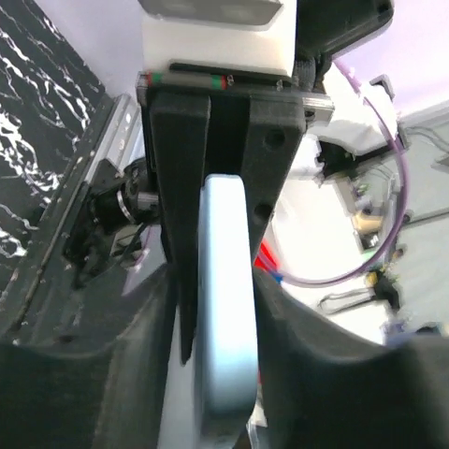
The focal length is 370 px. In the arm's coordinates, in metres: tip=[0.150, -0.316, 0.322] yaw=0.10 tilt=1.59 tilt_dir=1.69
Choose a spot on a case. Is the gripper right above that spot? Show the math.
Case: pixel (228, 299)
Going straight down, the gripper lands: left of the image
Error right in the image ≈ -0.035 m, ignoring height (the point only appears right of the landing spot because of the viewpoint)
Error up in the image ≈ -0.039 m
Image right, in the arm's axes = (cos(yaw), sin(yaw)) = (cos(0.10), sin(0.10)) = (0.995, 0.100)
Image up, in the arm's axes = (-sin(yaw), cos(yaw)) = (-0.100, 0.995)
Move = error right × image right + error up × image up = -0.035 × (0.995, 0.100) + (-0.039) × (-0.100, 0.995) = (-0.031, -0.042) m
New position = tip + move = (0.150, -0.316) + (-0.031, -0.042) = (0.119, -0.358) m
Distance to move = √((-0.031)² + (-0.042)²) = 0.052 m
Lined up (within 0.02 m)? 0.052 ≥ 0.02, so no
